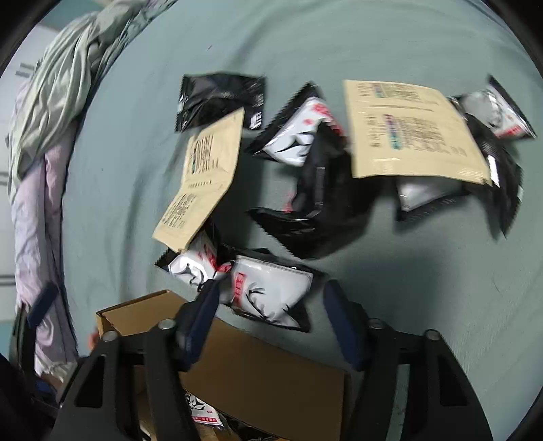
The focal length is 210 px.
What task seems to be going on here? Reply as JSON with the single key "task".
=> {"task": "picking up small packets from a table, perhaps to put them in a box"}
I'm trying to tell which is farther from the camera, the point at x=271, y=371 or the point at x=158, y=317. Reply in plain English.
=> The point at x=158, y=317 lies farther out.
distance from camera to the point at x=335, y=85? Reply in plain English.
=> I'd estimate 10.3 centimeters.
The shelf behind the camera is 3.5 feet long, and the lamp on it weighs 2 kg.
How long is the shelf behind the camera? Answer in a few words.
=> 3.5 feet
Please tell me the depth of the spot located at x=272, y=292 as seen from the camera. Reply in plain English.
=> The spot located at x=272, y=292 sits about 10.7 centimeters away.
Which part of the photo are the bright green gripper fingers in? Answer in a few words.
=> They're black, not green, and at the bottom.
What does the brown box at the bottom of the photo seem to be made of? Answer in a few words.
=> Cardboard
